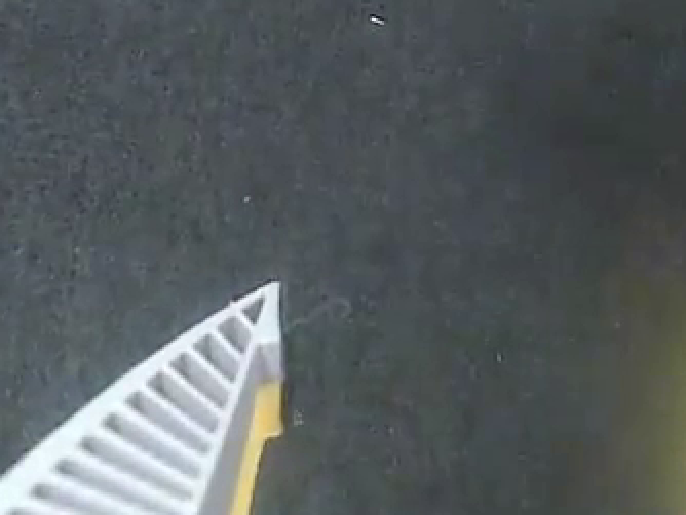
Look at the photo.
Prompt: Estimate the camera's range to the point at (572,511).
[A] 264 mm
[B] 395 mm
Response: [A]

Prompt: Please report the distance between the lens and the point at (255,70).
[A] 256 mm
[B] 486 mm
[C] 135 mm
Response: [A]

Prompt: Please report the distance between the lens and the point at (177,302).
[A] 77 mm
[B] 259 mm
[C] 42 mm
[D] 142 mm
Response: [B]

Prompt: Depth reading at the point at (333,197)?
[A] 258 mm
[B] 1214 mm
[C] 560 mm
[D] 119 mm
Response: [A]

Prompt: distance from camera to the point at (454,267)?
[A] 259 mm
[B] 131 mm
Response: [A]

